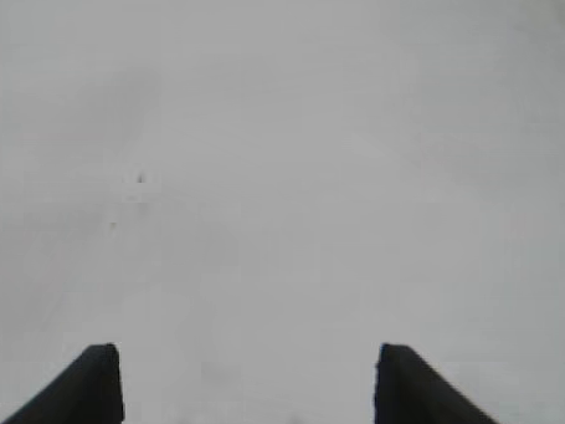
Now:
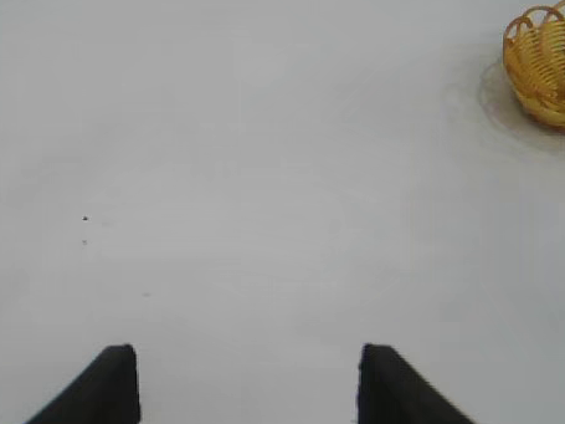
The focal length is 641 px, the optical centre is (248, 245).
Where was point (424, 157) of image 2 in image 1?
[525, 70]
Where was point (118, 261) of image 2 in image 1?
[181, 232]
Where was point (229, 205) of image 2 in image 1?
[295, 154]
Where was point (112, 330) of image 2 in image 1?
[184, 314]
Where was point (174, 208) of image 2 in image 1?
[234, 161]
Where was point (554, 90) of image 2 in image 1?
out of view
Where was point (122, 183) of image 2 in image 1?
[173, 132]
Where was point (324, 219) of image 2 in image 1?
[406, 165]
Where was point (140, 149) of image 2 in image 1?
[189, 86]
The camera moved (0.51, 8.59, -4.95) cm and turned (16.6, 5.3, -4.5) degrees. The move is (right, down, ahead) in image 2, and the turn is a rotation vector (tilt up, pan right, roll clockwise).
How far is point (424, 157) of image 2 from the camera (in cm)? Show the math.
Same point in image 1: (525, 70)
Lens distortion: small
Without the rotation = (525, 70) rotated by (-16.6, -5.3, 4.5) degrees = (455, 281)
Shift in y = 281 − 157 = 124 px
Pixels from centre = 281 − 245 = 36 px
Depth = (focal length × move down − pixels from centre × move ahead) / shift = (641 × 8.59 − 36 × (-4.95)) / 124 = (5506.19 − (-178.2)) / 124 = 5684.39 / 124 = 45.8 cm
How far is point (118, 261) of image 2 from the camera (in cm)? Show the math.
Same point in image 1: (181, 232)
Lens distortion: small
Without the rotation = (181, 232) rotated by (-16.6, -5.3, 4.5) degrees = (110, 415)
Shift in y = 415 − 261 = 154 px
Pixels from centre = 415 − 245 = 170 px
Depth = (focal length × move down − pixels from centre × move ahead) / shift = (641 × 8.59 − 170 × (-4.95)) / 154 = (5506.19 − (-841.5)) / 154 = 6347.69 / 154 = 41.2 cm
